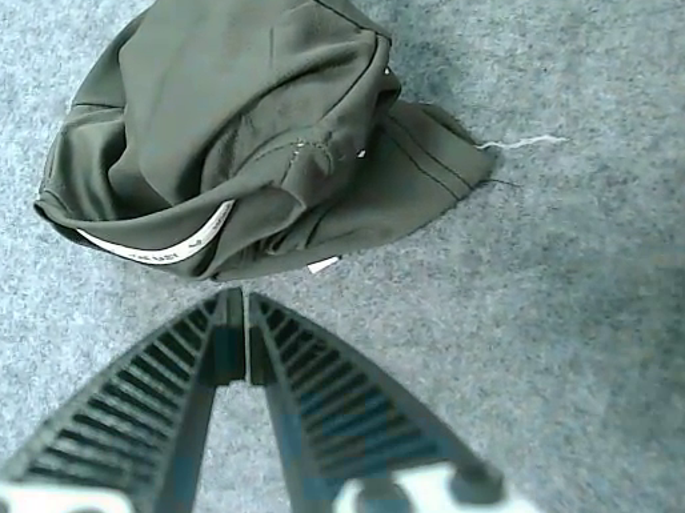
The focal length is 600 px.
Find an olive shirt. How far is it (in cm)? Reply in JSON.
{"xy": [241, 108], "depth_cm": 19.8}
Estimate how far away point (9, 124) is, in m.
0.354
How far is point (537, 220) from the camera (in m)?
0.225
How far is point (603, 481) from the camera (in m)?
0.197
